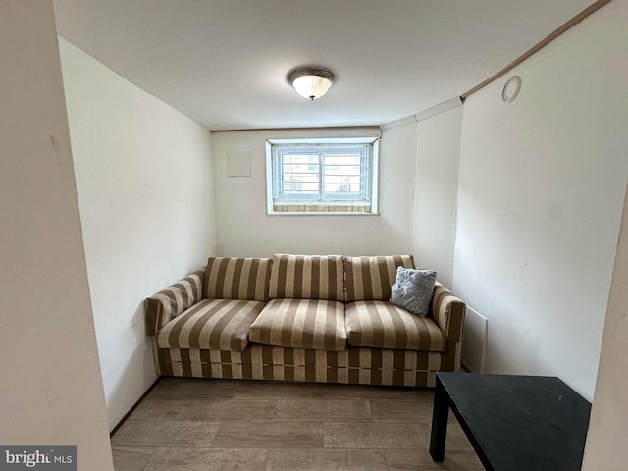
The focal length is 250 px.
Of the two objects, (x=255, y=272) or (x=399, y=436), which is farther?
(x=255, y=272)

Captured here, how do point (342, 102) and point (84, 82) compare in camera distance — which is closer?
point (84, 82)

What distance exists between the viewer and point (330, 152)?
2992mm

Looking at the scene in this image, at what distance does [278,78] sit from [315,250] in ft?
5.81

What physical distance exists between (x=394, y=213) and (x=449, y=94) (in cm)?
119

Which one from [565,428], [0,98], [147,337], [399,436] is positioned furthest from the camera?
[147,337]

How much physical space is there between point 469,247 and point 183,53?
2.35 m

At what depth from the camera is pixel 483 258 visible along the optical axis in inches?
72.2

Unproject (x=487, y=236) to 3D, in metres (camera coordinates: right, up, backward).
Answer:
(1.26, -0.01, -1.79)

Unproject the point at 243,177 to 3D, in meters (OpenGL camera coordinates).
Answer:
(-0.81, 0.68, -2.85)

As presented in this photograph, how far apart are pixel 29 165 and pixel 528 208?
2.03 metres

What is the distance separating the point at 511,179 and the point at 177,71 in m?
2.20

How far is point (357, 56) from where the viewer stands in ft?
4.60

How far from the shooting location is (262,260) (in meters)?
2.54

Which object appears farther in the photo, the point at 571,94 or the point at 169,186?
the point at 169,186

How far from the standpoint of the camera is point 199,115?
233 centimetres

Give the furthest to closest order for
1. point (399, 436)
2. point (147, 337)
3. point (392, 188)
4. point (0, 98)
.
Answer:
point (392, 188), point (147, 337), point (399, 436), point (0, 98)

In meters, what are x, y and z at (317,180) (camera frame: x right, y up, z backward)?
(0.04, 0.69, -3.05)

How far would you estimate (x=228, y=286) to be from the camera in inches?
95.0

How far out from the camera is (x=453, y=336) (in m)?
1.72

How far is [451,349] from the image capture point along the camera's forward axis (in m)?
1.73

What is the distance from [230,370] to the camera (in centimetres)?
187

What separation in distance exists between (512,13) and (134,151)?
225 cm
